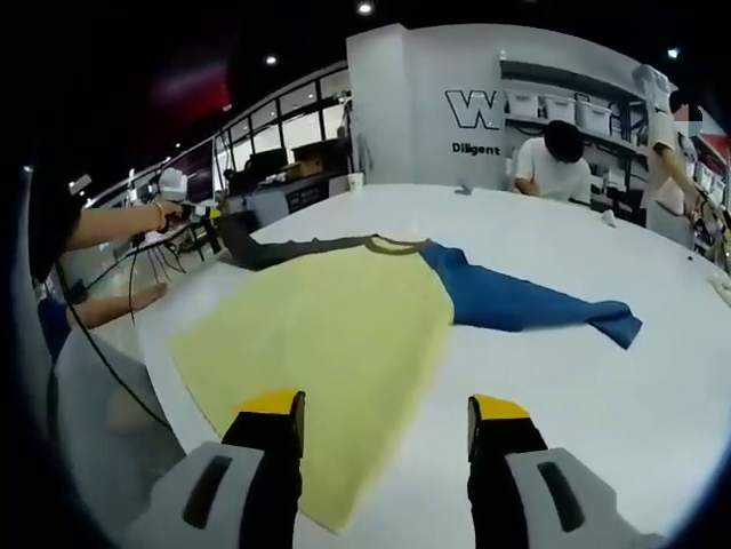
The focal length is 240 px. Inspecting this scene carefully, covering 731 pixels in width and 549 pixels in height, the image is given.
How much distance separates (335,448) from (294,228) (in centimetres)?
63.7

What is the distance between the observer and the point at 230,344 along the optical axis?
273 millimetres

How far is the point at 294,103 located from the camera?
317.2cm

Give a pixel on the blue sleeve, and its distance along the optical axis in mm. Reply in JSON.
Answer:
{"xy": [537, 308], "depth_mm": 266}

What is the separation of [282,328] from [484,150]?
2.68 m

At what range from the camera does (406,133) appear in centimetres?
220.3

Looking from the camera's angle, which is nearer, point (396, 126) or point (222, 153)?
point (396, 126)

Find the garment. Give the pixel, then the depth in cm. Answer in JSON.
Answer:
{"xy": [343, 321], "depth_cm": 29.5}

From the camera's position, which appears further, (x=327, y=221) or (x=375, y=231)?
(x=327, y=221)

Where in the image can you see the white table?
(639, 388)

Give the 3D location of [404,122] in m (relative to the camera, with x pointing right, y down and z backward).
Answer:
(0.280, -1.757, -2.143)

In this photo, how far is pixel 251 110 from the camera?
355.2cm

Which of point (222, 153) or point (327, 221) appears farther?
point (222, 153)

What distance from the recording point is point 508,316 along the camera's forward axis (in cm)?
26.2

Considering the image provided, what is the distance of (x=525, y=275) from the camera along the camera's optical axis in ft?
1.13

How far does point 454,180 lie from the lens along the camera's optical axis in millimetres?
2454

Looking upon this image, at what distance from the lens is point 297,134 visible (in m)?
3.49

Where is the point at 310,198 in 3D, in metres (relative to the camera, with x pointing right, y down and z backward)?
(-0.716, -0.933, -2.343)

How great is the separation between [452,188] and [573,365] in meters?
0.96

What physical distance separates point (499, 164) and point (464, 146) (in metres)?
0.43
